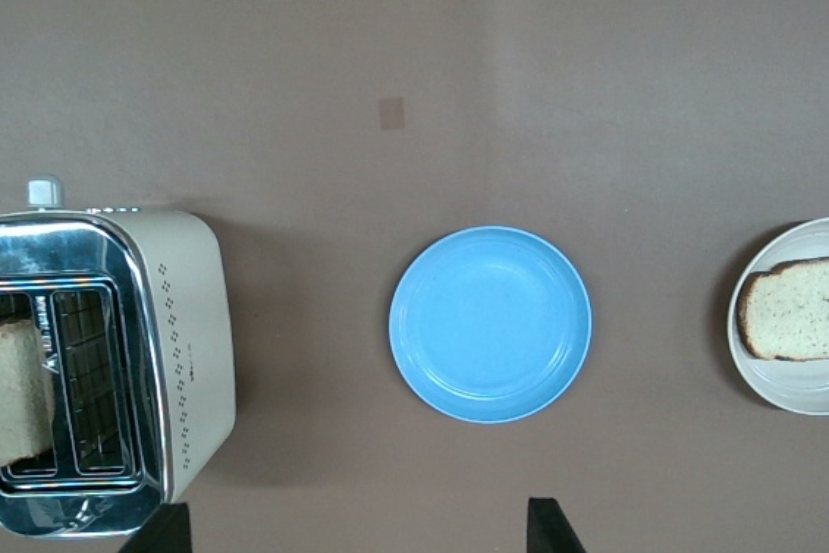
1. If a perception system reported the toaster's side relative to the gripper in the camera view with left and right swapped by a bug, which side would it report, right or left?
right
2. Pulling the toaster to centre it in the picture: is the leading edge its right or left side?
right
